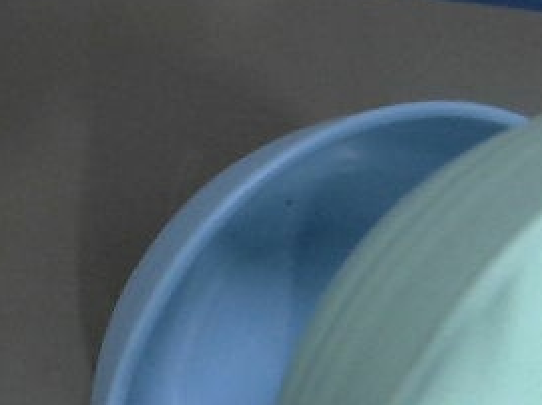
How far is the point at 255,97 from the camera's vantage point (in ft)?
0.73

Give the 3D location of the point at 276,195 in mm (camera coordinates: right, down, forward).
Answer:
(1, -2, 212)

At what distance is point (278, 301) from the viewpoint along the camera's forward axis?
8.81 inches

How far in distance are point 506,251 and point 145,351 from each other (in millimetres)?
112

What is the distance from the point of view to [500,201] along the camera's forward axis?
0.12m

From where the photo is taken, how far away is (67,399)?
0.704ft

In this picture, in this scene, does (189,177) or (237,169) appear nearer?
(237,169)

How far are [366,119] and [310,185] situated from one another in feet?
0.13

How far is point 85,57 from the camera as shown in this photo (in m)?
0.20

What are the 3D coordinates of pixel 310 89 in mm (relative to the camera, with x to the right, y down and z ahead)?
(10, -28, 230)

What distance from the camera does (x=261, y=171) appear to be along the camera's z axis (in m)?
0.17

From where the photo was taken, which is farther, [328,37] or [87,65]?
[328,37]

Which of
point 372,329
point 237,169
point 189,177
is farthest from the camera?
point 189,177

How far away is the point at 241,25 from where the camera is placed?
219mm

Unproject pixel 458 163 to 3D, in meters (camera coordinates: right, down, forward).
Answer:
(0.028, -0.006, 0.142)

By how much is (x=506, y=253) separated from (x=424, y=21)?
142 millimetres

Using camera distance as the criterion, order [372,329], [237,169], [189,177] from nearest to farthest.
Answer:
[372,329]
[237,169]
[189,177]

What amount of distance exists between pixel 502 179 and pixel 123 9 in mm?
109

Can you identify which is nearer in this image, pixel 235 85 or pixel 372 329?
pixel 372 329

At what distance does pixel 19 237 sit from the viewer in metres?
0.20

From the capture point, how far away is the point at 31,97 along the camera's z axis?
0.20 meters

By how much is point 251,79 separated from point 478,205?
0.352 feet
